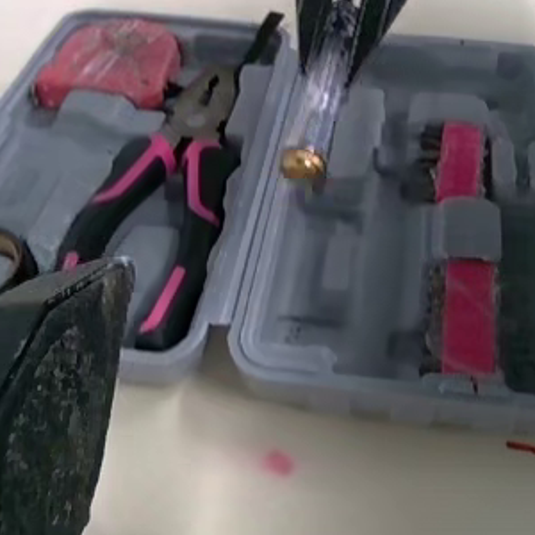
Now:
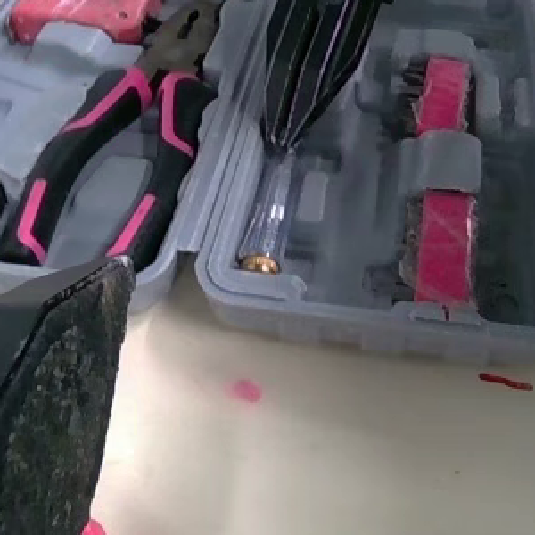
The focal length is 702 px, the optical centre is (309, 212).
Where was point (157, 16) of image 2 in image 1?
[178, 82]
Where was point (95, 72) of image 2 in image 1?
[120, 140]
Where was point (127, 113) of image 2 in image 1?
[153, 181]
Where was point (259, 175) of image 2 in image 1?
[285, 246]
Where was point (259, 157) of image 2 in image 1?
[284, 228]
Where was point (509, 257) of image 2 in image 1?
[530, 324]
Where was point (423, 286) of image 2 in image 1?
[449, 356]
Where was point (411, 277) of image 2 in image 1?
[437, 347]
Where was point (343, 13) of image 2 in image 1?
moved
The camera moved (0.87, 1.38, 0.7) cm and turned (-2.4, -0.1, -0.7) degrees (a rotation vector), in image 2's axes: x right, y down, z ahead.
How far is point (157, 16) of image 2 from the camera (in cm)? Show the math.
Same point in image 1: (178, 82)
Lens distortion: small
Without the rotation = (178, 82) rotated by (2.4, 0.1, 0.7) degrees = (180, 50)
Disparity in y = 50 - 16 = 34 px
Pixels from centre = 50 - 212 = -162 px
Depth = (focal length · move down - pixels from centre · move ahead) / disparity = (702 · 1.38 - (-162) · 0.7) / 34 = (968.76 - (-113.4)) / 34 = 1082.16 / 34 = 31.8 cm
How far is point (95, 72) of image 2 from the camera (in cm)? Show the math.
Same point in image 1: (120, 140)
Lens distortion: small
Without the rotation = (120, 140) rotated by (2.4, 0.1, 0.7) degrees = (121, 108)
Disparity in y = 108 - 72 = 36 px
Pixels from centre = 108 - 212 = -104 px
Depth = (focal length · move down - pixels from centre · move ahead) / disparity = (702 · 1.38 - (-104) · 0.7) / 36 = (968.76 - (-72.8)) / 36 = 1041.56 / 36 = 28.9 cm
